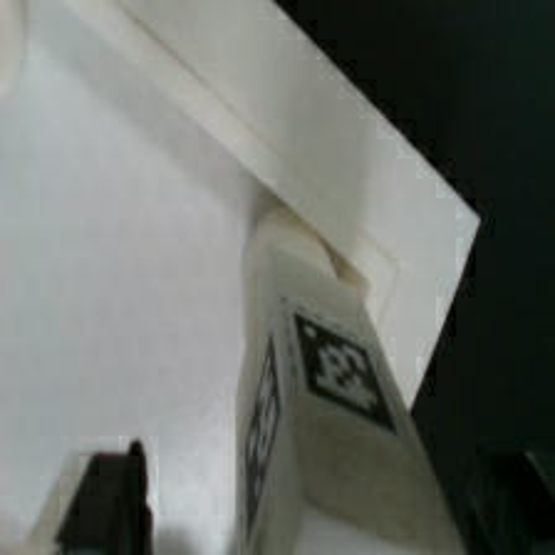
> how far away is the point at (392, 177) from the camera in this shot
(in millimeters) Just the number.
122
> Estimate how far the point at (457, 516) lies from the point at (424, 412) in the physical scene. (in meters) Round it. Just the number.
0.04
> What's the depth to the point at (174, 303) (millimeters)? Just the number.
149
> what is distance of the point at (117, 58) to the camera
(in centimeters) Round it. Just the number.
13
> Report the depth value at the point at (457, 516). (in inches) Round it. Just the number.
7
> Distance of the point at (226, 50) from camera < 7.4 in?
Yes.
